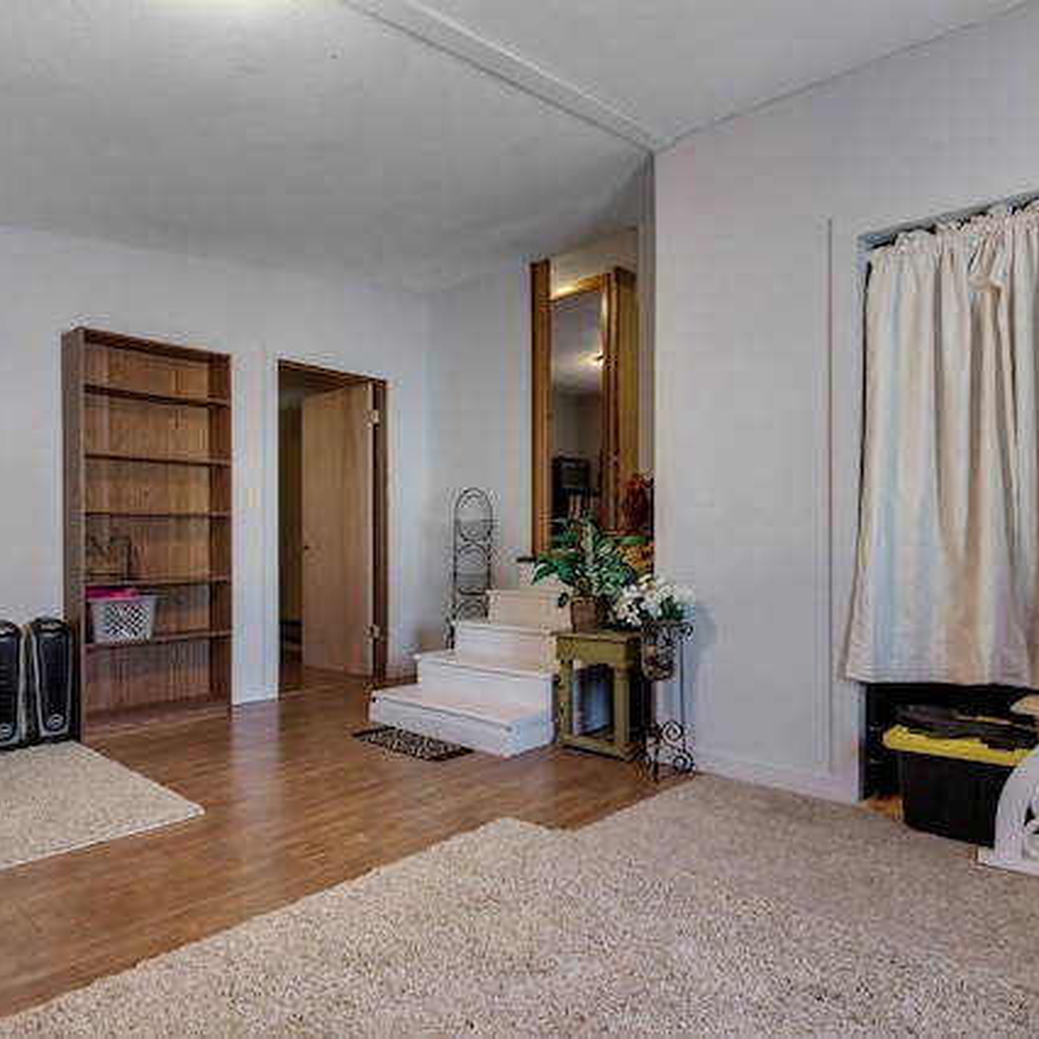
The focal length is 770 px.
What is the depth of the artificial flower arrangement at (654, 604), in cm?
329.1
